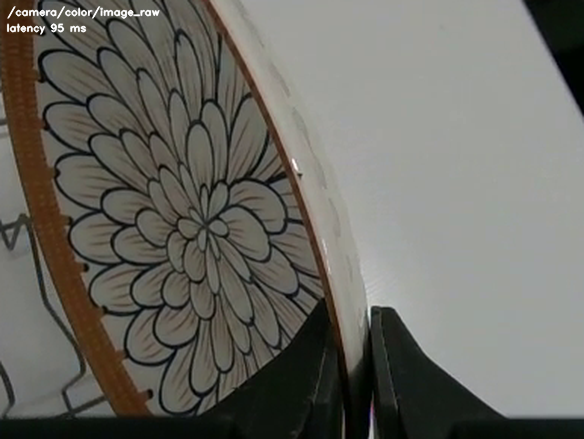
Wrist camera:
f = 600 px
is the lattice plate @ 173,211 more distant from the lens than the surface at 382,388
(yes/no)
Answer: yes
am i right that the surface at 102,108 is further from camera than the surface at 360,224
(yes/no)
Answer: no
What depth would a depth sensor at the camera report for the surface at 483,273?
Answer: Its depth is about 0.454 m.
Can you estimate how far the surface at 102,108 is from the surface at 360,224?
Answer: ~0.252 m
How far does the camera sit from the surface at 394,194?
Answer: The depth is 0.453 m.
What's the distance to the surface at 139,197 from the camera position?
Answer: Maybe 0.230 m.
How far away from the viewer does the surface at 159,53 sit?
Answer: It's about 0.181 m away.
